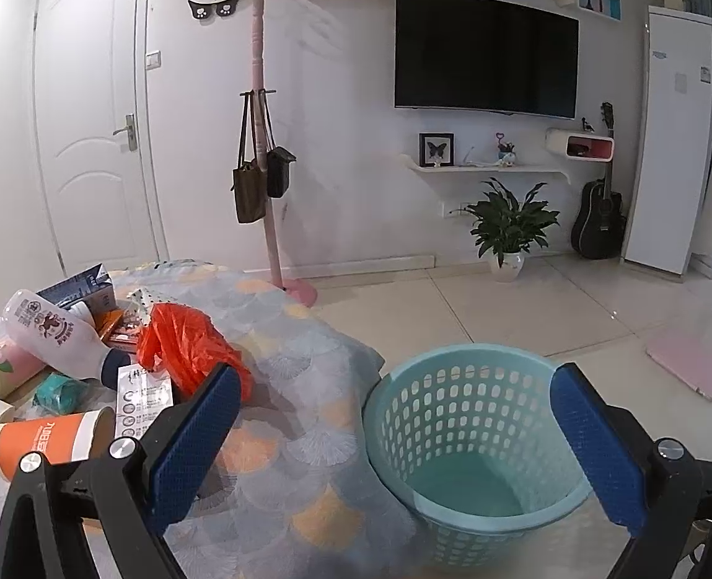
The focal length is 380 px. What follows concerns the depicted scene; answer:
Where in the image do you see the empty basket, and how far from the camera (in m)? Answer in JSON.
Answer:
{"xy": [478, 451], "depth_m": 0.540}

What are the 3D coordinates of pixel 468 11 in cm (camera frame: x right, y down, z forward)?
(52.8, -138.5, 147.7)

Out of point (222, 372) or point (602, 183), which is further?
point (602, 183)

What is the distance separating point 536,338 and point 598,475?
1636 mm

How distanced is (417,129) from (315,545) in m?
1.921

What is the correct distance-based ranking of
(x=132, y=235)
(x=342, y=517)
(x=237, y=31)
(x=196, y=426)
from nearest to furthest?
(x=196, y=426) < (x=342, y=517) < (x=237, y=31) < (x=132, y=235)

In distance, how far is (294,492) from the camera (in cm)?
24.5

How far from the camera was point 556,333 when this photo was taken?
60.81 inches

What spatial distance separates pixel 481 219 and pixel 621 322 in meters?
0.911

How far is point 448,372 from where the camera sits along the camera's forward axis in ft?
1.618

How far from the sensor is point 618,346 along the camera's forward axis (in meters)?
0.820

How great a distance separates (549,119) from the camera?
183.4 centimetres

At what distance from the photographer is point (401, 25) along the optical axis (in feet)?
4.949

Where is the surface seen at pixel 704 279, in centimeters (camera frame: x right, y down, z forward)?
(236.9, -2.2, 180.4)

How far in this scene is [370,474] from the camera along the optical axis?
0.282m

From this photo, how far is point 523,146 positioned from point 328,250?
1258 mm

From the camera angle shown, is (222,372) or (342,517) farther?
(342,517)

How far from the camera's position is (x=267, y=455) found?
0.895ft
